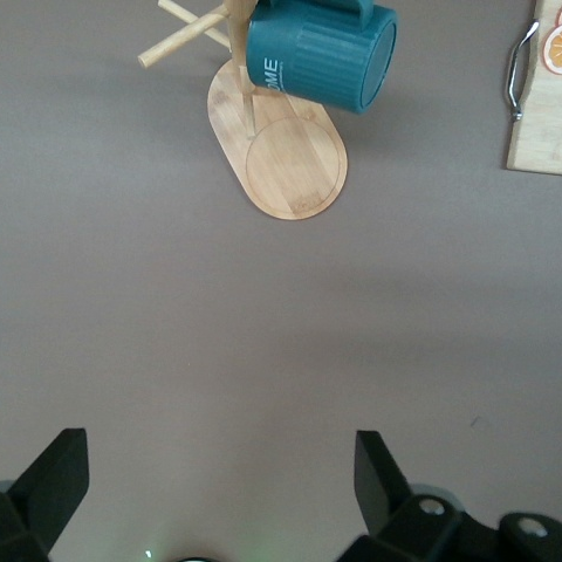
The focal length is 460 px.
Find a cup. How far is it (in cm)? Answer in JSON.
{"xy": [322, 53], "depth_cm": 33.3}
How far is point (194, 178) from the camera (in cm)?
59.1
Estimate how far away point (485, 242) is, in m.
0.601
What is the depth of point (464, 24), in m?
0.557
